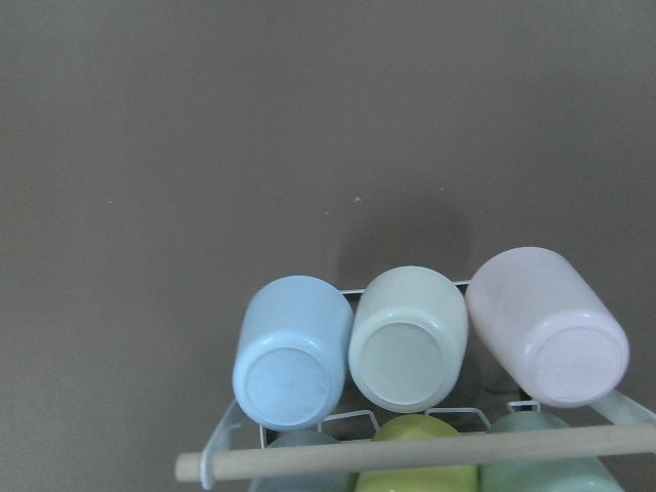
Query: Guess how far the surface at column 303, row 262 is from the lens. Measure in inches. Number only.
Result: 15.9
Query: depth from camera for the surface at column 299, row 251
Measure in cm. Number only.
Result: 40.5
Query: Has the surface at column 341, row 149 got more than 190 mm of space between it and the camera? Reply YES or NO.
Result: YES.
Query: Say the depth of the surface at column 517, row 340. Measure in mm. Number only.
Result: 245
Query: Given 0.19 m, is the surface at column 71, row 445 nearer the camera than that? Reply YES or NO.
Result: NO.
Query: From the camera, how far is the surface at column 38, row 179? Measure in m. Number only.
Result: 0.409
